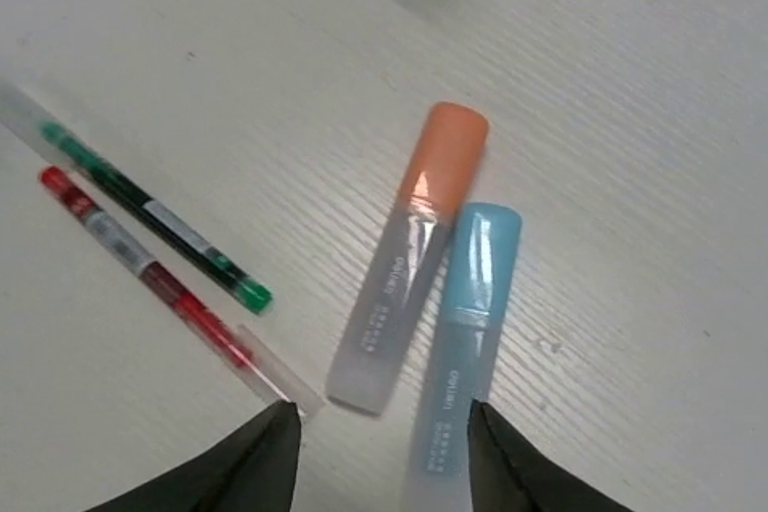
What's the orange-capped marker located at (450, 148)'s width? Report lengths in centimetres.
2.3 centimetres
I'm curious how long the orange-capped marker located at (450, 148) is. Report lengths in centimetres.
11.7 centimetres
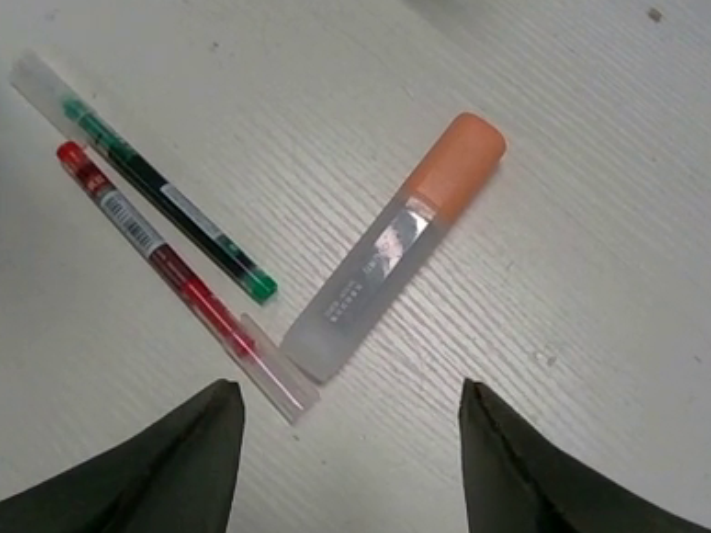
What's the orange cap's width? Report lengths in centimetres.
2.4 centimetres
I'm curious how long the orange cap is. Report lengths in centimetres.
3.9 centimetres
